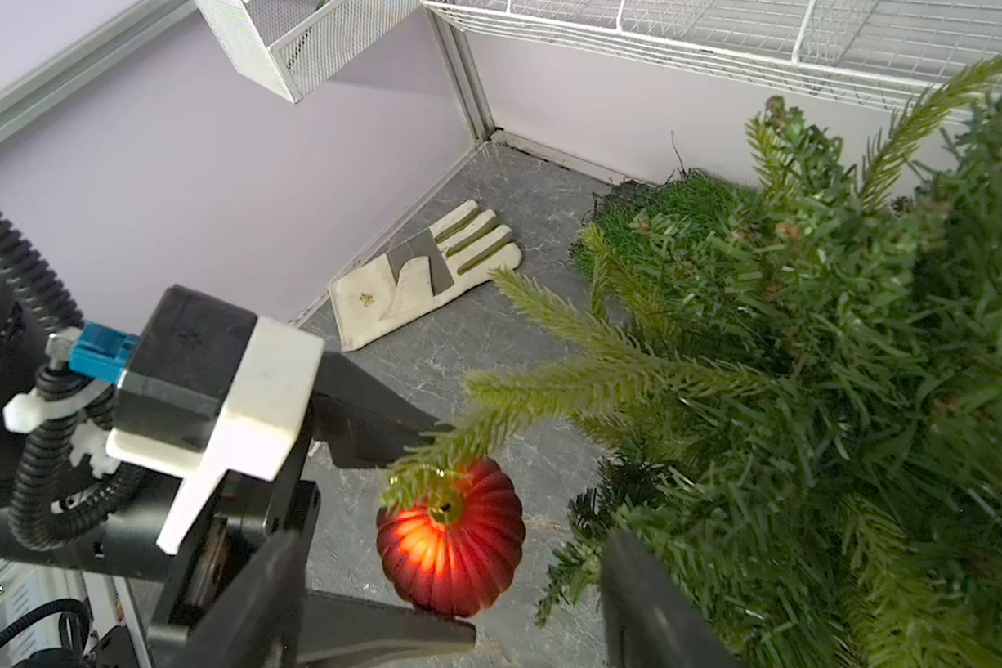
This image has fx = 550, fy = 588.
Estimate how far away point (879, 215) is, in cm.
13.5
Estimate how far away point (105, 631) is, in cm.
56.9
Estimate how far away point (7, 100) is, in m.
0.504
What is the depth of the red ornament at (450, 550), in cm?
18.3
